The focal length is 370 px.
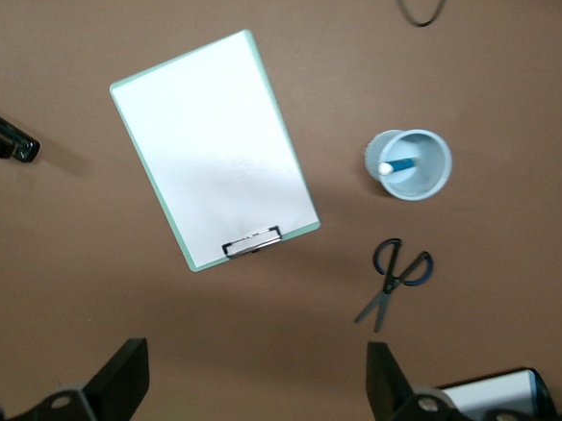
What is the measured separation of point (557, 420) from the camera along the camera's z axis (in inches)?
21.12

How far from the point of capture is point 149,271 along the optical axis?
60.6 centimetres

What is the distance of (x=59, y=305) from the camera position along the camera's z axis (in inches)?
24.54

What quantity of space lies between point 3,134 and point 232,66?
35.0cm

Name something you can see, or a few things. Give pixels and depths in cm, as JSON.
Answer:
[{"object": "blue marker", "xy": [398, 166], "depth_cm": 48.5}]

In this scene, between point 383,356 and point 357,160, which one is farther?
point 357,160

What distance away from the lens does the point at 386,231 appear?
0.582 metres

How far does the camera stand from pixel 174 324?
0.625 m

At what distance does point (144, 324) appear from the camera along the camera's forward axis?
2.056 ft

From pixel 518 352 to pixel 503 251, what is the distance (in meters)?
0.186

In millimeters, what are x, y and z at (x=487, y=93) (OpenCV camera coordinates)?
(300, -170, 536)

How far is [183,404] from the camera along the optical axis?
65.7cm

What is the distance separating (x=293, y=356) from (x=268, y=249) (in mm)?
195

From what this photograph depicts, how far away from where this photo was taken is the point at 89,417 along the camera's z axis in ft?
0.315

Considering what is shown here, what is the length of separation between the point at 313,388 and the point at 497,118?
52.8 cm

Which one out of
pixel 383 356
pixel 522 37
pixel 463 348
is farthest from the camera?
pixel 463 348

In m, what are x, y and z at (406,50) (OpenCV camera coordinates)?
(0.178, -0.228, 0.527)

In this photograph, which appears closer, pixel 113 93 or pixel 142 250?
pixel 113 93
